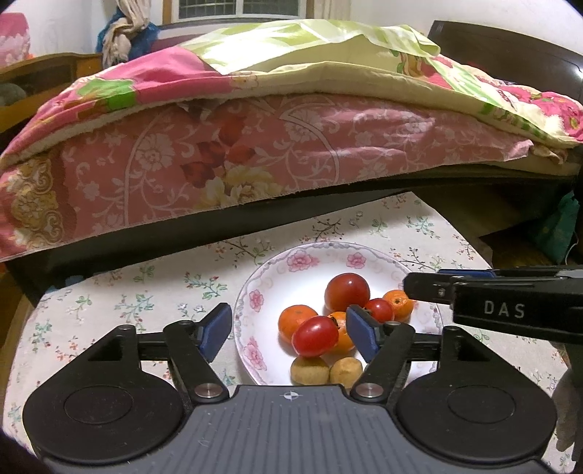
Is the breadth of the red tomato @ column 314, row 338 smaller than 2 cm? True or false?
false
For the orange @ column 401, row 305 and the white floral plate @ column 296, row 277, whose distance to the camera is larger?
white floral plate
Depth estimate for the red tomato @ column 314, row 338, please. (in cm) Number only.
18.9
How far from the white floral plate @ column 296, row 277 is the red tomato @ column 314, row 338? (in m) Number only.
0.094
